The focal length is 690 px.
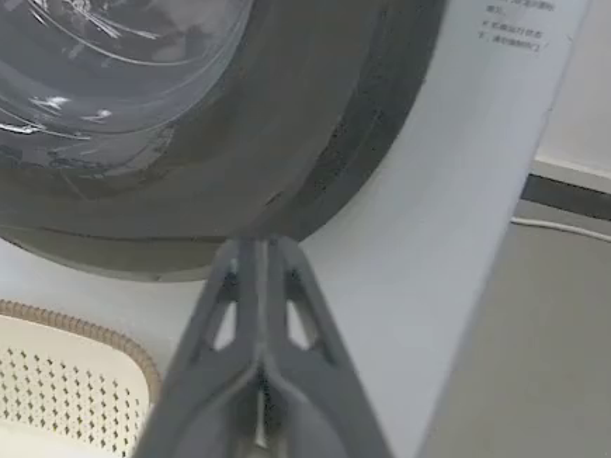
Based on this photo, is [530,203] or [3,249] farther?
[530,203]

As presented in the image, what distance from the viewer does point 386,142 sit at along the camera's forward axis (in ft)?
1.107

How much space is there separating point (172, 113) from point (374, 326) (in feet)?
0.660

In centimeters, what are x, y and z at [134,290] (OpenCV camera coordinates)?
(-14.1, 5.0, 55.7)

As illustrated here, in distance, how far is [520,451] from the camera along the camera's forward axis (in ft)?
2.279

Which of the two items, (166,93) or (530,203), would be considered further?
(530,203)

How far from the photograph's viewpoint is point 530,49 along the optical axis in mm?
336

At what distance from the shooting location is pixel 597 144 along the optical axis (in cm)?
92.4

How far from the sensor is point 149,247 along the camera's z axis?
1.482 ft

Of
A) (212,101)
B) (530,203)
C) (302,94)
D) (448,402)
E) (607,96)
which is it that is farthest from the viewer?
(530,203)

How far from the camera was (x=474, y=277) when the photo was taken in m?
0.430

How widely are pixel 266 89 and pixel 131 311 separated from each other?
28.5cm

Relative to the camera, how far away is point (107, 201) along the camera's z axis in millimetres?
444

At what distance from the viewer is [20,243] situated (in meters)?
0.505

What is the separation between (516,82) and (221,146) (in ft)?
0.525

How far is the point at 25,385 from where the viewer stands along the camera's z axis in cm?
60.8

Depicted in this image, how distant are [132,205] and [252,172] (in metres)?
0.097

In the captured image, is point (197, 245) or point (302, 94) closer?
point (302, 94)

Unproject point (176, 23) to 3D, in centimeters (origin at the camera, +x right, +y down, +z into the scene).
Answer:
(-8.4, -13.4, 43.9)

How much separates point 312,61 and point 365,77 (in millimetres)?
30

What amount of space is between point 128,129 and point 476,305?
25.3cm

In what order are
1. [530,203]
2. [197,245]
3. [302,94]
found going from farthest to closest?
[530,203]
[197,245]
[302,94]

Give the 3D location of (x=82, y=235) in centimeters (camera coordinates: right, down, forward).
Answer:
(-15.7, 0.4, 47.0)
